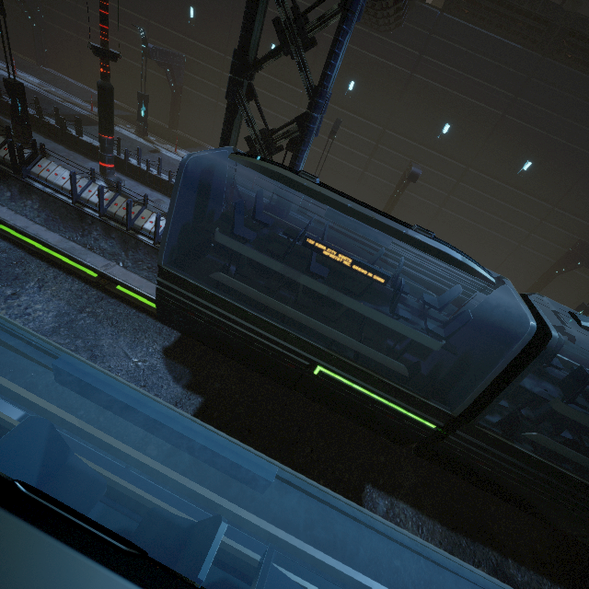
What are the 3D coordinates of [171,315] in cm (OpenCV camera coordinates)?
(-342, 58, 820)

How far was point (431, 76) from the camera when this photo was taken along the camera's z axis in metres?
17.5

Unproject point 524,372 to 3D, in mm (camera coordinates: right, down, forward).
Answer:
(4733, 1603, 6070)

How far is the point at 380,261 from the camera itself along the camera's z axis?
1761 cm

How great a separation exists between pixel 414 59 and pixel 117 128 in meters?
18.9

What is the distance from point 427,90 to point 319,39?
24.2ft

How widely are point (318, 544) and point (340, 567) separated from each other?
5231 mm

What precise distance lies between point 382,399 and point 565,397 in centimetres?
388

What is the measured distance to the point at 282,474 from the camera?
7621mm

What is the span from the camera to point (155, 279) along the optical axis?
434 inches

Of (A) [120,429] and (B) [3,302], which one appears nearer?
(A) [120,429]

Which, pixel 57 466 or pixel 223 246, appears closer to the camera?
pixel 57 466

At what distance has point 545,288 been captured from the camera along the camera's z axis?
21562mm

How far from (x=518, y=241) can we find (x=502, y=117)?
8.07m

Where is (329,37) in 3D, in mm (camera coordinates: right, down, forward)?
(2160, -15681, 17953)

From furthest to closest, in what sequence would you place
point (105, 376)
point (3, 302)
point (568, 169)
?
1. point (568, 169)
2. point (3, 302)
3. point (105, 376)

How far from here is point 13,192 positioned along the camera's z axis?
11500 millimetres

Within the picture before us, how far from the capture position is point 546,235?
1972cm

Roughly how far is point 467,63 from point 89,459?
2356 cm

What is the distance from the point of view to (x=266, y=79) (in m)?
20.0

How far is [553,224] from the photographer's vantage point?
19469 millimetres

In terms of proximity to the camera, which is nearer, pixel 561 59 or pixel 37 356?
pixel 37 356

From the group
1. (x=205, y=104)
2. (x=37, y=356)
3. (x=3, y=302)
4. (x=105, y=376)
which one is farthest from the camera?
(x=205, y=104)
